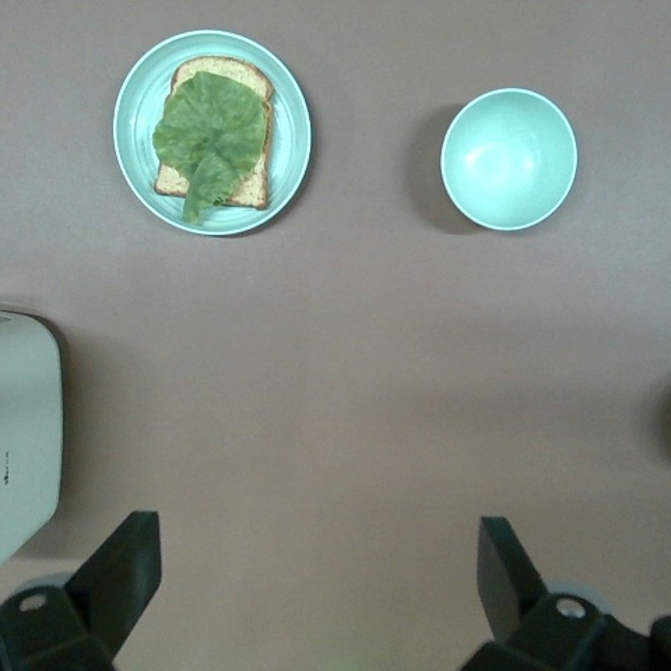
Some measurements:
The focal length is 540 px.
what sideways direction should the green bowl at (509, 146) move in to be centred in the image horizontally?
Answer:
left
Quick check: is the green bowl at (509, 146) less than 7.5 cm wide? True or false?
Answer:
false
